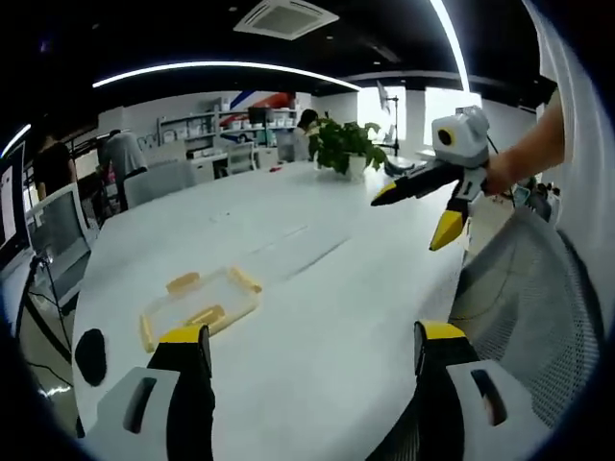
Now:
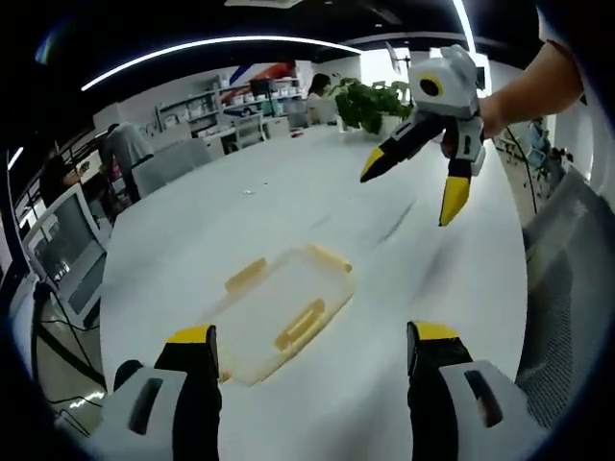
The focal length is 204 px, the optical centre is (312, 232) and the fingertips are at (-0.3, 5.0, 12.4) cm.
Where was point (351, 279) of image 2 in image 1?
[257, 298]
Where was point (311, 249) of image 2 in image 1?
[233, 271]
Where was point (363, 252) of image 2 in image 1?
[278, 278]
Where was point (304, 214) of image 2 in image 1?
[247, 243]
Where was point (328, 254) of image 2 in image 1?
[242, 277]
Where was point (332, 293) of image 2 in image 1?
[239, 306]
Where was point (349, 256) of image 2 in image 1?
[262, 280]
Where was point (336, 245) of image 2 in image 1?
[256, 270]
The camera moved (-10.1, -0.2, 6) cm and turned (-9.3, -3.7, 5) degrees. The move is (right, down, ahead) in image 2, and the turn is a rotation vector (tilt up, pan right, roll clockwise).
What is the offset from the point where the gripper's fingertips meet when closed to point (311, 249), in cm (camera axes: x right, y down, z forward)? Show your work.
Match in image 1: (233, 271)
Lens distortion: too large to triangulate
Depth ≈ 28.5 cm
Right of the camera = (x - centre x) × depth / focal length = (311 - 312) × 28.5 / 204 = -0.1 cm
Down from the camera = (y - centre y) × depth / focal length = (249 - 232) × 28.5 / 204 = 2.4 cm
Offset = (right, down, depth) - fingertips = (-0.1, 2.4, 28.5) - (-0.3, 5.0, 12.4) = (0.2, -2.6, 16.1) cm
Between the fingers? no
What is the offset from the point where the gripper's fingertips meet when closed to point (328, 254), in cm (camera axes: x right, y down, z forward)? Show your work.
Match in image 1: (242, 277)
Lens distortion: small
Corrected for the turn = (242, 277) rotated by (9.3, 3.7, -5) degrees = (260, 248)
Disparity in x = 260 - 328 = -68 px
Pixels from centre = 260 - 312 = -52 px
Depth = (focal length × move right - pixels from centre × move ahead) / disparity = (204 × (-10.1) - (-52) × 6) / (-68) = (-2060.4 - (-312)) / (-68) = -1748.4 / (-68) = 25.7 cm
Right of the camera = (x - centre x) × depth / focal length = (328 - 312) × 25.7 / 204 = 2.0 cm
Down from the camera = (y - centre y) × depth / focal length = (254 - 232) × 25.7 / 204 = 2.8 cm
Offset = (right, down, depth) - fingertips = (2.0, 2.8, 25.7) - (-0.3, 5.0, 12.4) = (2.3, -2.2, 13.3) cm
Between the fingers? no
